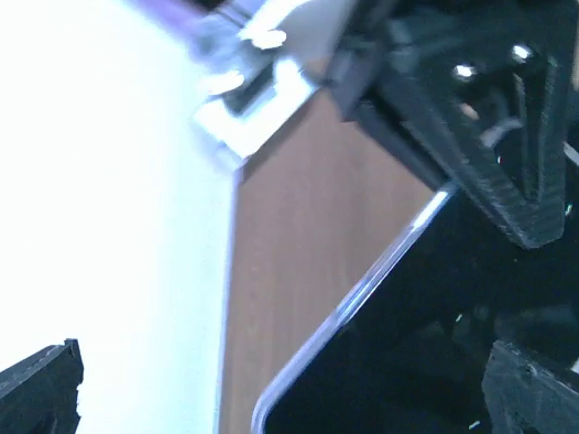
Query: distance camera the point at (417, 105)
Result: Maybe 13.9 centimetres.
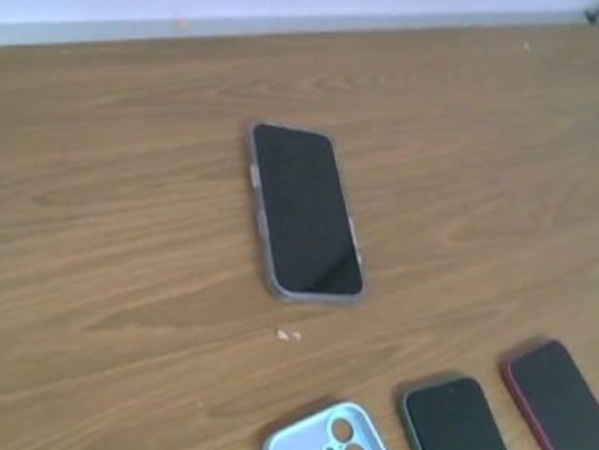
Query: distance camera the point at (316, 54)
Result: Maybe 57.5 centimetres.
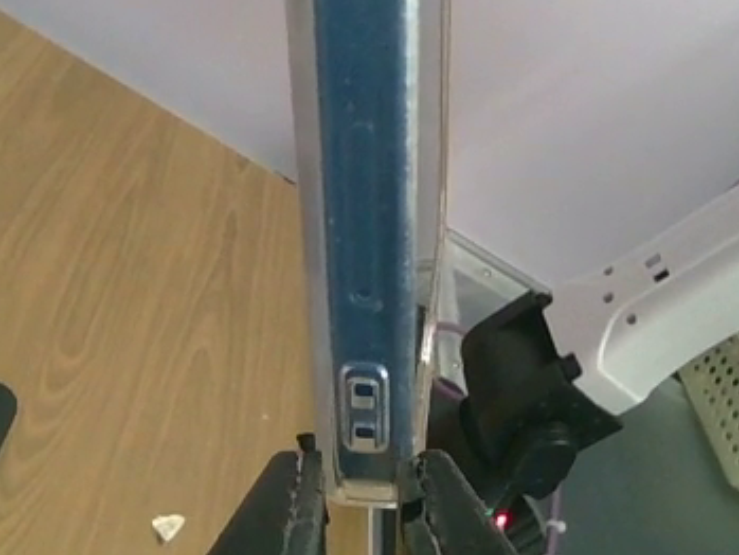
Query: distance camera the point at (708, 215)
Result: Maybe 42.2 centimetres.
